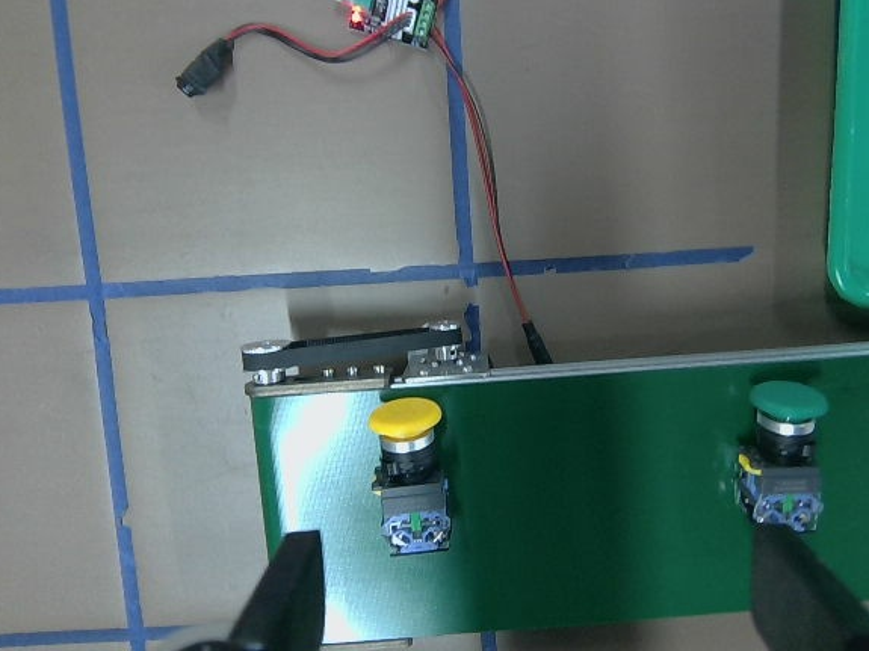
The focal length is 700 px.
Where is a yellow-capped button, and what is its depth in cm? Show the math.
Position in the image: (407, 417)
Opposite edges: (369, 426), (440, 411)
Size in pixels = √((440 − 369)² + (426 − 411)²) = 73 px
True size ≈ 3.9 cm
Distance from the camera = focal length × true size / size in pixels = 700 × 3.9 / 73 = 37.4 cm
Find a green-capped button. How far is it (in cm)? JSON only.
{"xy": [794, 402], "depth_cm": 37.3}
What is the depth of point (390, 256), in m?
0.452
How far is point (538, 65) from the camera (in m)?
0.438
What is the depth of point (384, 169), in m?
0.444
